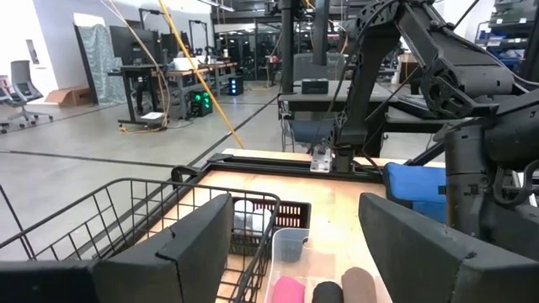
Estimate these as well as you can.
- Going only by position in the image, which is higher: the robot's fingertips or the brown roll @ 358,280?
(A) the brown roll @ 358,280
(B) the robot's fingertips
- B
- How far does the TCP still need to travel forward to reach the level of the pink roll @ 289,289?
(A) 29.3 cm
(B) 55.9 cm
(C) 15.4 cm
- C
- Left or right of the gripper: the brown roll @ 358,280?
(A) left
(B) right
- B
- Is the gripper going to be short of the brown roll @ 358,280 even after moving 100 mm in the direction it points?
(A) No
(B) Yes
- B
